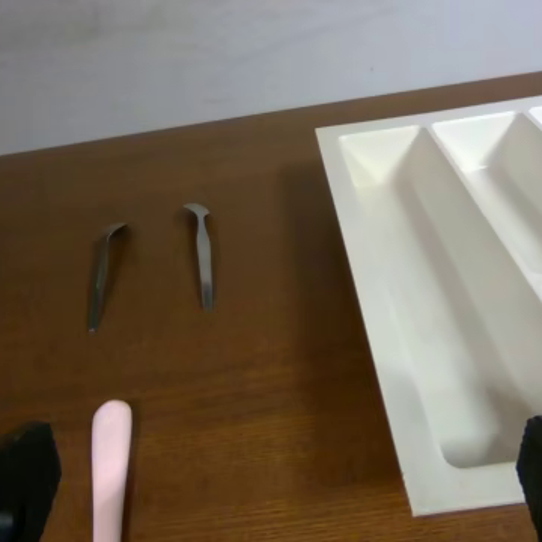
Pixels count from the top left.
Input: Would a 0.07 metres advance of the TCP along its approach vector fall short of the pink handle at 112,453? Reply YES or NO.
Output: YES
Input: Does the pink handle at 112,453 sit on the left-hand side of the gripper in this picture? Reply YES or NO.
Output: YES
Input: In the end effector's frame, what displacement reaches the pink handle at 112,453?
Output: 0.095 metres left, 0.129 metres down, 0.119 metres forward
